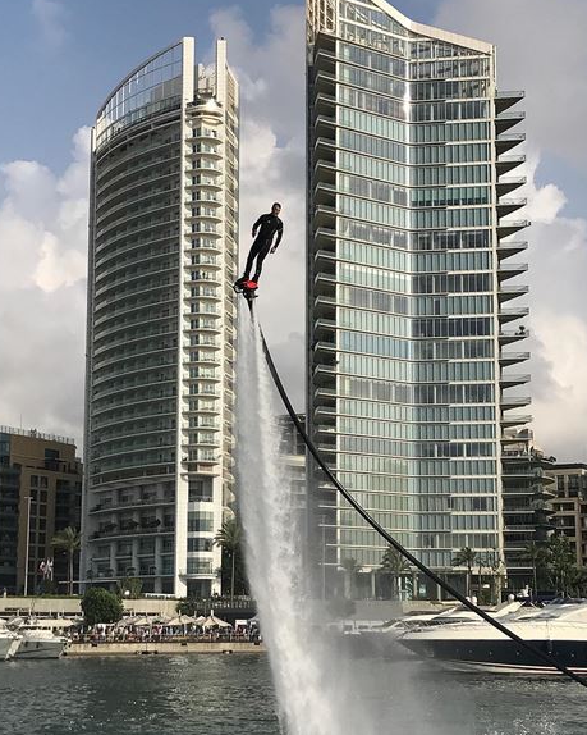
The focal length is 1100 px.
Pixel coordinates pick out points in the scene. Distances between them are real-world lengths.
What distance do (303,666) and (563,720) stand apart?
2829 centimetres

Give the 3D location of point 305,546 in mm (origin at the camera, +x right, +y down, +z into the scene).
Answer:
(335, 5190, 31836)

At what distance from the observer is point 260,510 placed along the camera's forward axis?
102 ft

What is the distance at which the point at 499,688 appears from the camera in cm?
7563

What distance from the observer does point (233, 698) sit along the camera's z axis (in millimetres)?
65147

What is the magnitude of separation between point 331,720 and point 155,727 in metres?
20.4

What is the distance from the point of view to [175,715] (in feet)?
184

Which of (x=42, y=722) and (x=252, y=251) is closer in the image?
(x=252, y=251)

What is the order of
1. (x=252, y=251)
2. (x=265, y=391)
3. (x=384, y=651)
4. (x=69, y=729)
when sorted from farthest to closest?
(x=69, y=729) > (x=384, y=651) > (x=265, y=391) > (x=252, y=251)

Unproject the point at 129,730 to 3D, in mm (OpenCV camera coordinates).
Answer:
(-7488, 16588, 50025)

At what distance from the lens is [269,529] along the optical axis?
31.2m

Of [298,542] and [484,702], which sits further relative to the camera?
[484,702]

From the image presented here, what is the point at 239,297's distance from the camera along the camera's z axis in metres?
26.6

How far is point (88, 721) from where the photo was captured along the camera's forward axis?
54294 millimetres

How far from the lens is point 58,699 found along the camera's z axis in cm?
6630

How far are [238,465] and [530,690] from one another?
49737 mm

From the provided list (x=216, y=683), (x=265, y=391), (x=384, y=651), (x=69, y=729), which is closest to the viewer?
(x=265, y=391)

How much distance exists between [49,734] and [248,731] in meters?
9.07

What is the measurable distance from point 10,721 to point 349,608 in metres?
25.3

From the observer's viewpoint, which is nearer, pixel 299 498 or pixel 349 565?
pixel 299 498

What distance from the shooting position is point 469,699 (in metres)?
62.8

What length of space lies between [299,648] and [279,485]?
4.79 m

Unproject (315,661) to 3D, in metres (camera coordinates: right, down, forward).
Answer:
(0.63, 8.49, 31.67)
